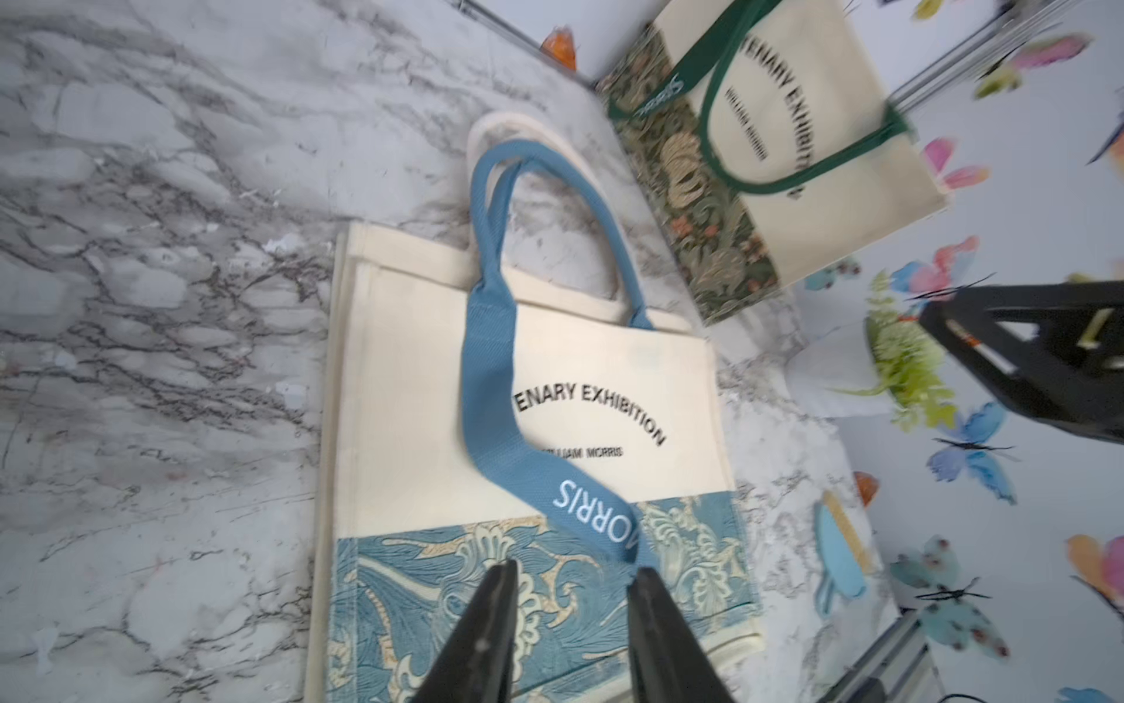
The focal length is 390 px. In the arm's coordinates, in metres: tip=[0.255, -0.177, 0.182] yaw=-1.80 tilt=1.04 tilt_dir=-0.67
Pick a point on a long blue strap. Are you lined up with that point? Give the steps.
Long blue strap: pixel (579, 506)
Going straight down, the gripper lands at: (395, 565)
Error right in the image ≈ 0.120 m
Error up in the image ≈ 0.033 m
Image right, in the arm's axes = (cos(yaw), sin(yaw)) = (cos(-1.80), sin(-1.80)) = (-0.227, -0.974)
Image up, in the arm's axes = (-sin(yaw), cos(yaw)) = (0.974, -0.227)
Move = error right × image right + error up × image up = 0.120 × (-0.227, -0.974) + 0.033 × (0.974, -0.227) = (0.005, -0.124) m
Goal = tip + move = (0.255, -0.177) + (0.005, -0.124) = (0.260, -0.301) m
Length of the move = √(0.005² + (-0.124)²) = 0.124 m
Lined up (within 0.02 m)? 0.124 ≥ 0.02, so no
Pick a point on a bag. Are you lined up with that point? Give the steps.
Bag: pixel (782, 171)
Going straight down, the gripper lands at: (395, 565)
Error right in the image ≈ 0.278 m
Error up in the image ≈ 0.325 m
Image right, in the arm's axes = (cos(yaw), sin(yaw)) = (cos(-1.80), sin(-1.80)) = (-0.227, -0.974)
Image up, in the arm's axes = (-sin(yaw), cos(yaw)) = (0.974, -0.227)
Move = error right × image right + error up × image up = 0.278 × (-0.227, -0.974) + 0.325 × (0.974, -0.227) = (0.253, -0.345) m
Goal = tip + move = (0.255, -0.177) + (0.253, -0.345) = (0.508, -0.522) m
Length of the move = √(0.253² + (-0.345)²) = 0.428 m
Lined up (within 0.02 m)? 0.428 ≥ 0.02, so no
